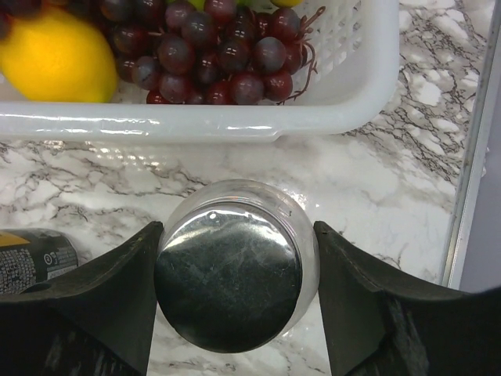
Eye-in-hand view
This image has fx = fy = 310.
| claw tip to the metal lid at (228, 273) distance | 4.3 cm |
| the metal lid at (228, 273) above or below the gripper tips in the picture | below |
